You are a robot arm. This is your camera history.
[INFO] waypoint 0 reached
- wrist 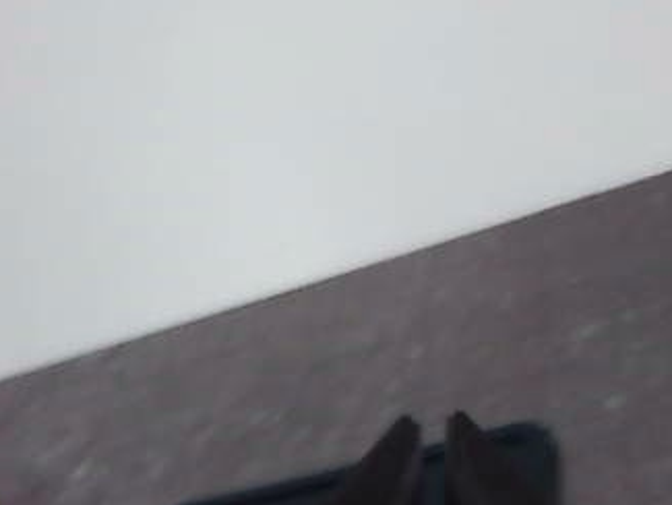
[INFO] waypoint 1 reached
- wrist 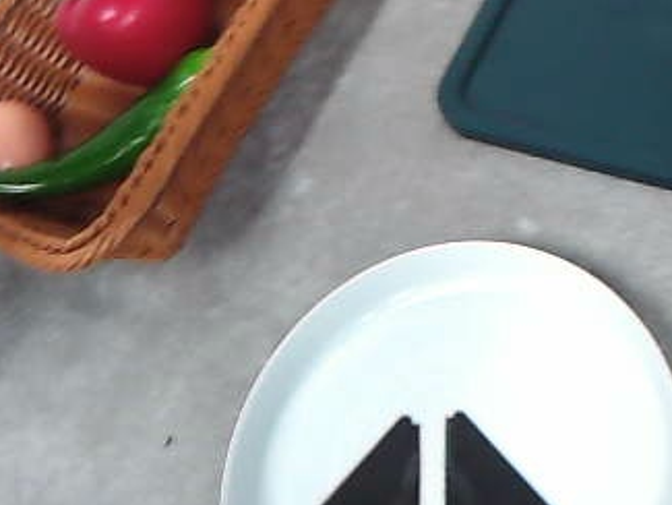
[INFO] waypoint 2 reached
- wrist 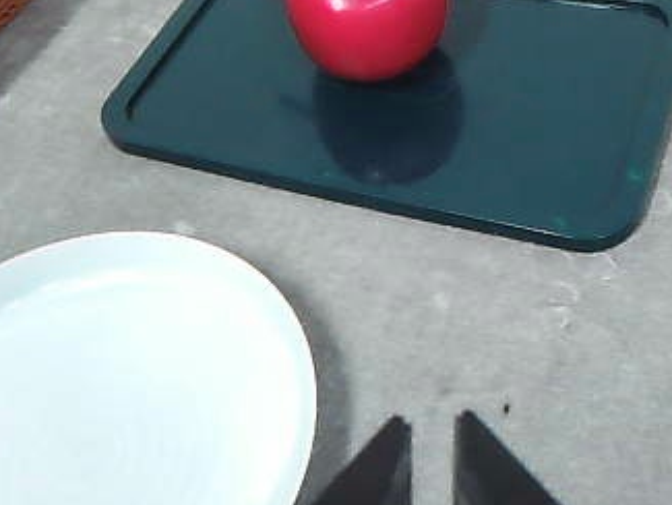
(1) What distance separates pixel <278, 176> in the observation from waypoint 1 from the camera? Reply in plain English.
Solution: The depth of pixel <278, 176> in the observation from waypoint 1 is 47.5 cm.
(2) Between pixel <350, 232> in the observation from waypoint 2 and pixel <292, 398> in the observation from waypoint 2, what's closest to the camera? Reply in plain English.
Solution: Comparing pixel <350, 232> in the observation from waypoint 2 with pixel <292, 398> in the observation from waypoint 2, the nearer to the camera is pixel <292, 398> in the observation from waypoint 2.
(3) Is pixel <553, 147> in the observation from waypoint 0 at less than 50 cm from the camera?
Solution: No
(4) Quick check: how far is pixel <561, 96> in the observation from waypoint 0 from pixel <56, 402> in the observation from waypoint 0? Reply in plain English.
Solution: Pixel <561, 96> in the observation from waypoint 0 and pixel <56, 402> in the observation from waypoint 0 are 51.0 cm apart.
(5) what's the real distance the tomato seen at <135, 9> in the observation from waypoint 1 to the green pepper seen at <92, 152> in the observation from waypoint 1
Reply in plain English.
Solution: The straight-line distance between the tomato seen at <135, 9> in the observation from waypoint 1 and the green pepper seen at <92, 152> in the observation from waypoint 1 is 7.7 cm.
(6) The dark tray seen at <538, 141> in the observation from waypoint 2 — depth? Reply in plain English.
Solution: The dark tray seen at <538, 141> in the observation from waypoint 2 is at a depth of 41.2 cm.
